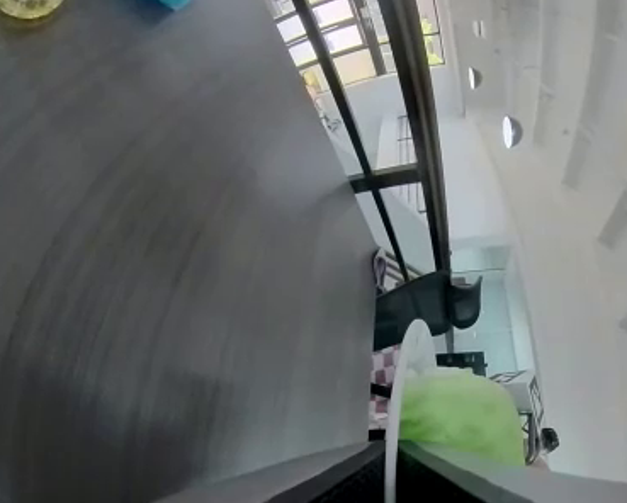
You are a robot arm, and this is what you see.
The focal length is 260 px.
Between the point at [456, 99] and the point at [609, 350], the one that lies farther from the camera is the point at [456, 99].
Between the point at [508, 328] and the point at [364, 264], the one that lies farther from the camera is the point at [508, 328].
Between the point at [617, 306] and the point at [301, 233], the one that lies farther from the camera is the point at [617, 306].
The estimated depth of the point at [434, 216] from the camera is 2.8 feet.
